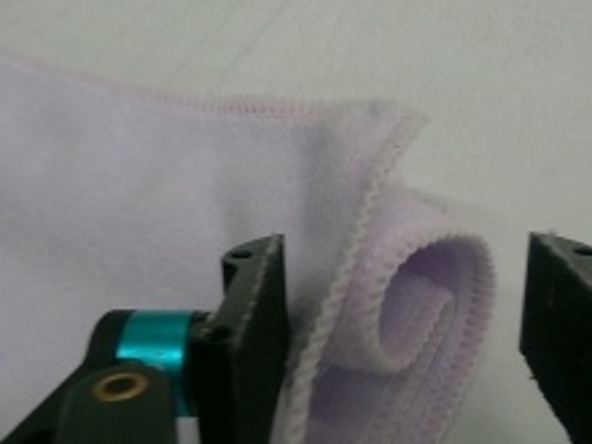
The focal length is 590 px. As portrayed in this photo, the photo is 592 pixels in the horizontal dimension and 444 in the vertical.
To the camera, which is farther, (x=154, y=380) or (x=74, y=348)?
(x=74, y=348)

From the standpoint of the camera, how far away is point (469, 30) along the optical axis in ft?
0.655

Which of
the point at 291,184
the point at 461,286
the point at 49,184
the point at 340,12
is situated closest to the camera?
the point at 461,286

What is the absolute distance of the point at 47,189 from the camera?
0.186 meters

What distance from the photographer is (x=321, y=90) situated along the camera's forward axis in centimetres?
19.9

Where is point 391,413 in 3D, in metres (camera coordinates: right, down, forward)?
(0.018, 0.035, 0.105)

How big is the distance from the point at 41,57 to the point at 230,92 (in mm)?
92

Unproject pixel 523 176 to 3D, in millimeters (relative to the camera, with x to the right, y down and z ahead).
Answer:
(63, -13, 158)

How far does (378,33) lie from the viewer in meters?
0.210

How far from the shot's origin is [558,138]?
163 millimetres

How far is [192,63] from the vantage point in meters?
0.224

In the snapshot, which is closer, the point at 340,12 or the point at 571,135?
the point at 571,135

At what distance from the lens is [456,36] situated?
0.655 feet

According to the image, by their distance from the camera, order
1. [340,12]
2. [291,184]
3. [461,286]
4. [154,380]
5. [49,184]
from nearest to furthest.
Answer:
[154,380] → [461,286] → [291,184] → [49,184] → [340,12]

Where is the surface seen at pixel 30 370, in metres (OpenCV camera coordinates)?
(-0.071, 0.040, 0.161)

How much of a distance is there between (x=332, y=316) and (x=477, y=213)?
0.236 ft

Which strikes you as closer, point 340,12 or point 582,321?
point 582,321

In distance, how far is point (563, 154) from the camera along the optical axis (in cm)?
15.9

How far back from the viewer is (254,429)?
0.250 ft

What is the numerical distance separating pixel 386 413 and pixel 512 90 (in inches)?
4.61

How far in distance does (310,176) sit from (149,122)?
0.067 meters

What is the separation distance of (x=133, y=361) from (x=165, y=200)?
0.320ft

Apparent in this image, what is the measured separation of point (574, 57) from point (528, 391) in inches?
4.44
